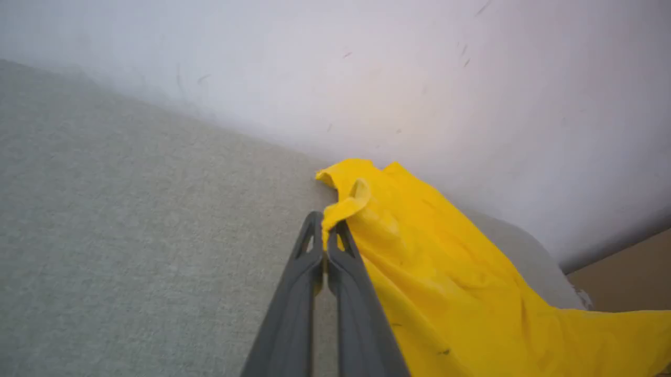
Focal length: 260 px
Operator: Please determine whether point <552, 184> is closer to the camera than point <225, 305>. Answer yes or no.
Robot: No
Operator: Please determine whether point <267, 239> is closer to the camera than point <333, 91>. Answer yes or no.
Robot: Yes
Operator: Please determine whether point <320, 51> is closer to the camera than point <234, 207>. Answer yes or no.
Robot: No
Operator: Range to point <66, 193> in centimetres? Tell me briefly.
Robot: Roughly 20.1cm.
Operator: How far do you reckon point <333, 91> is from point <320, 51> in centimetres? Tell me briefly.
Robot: Roughly 6.9cm.
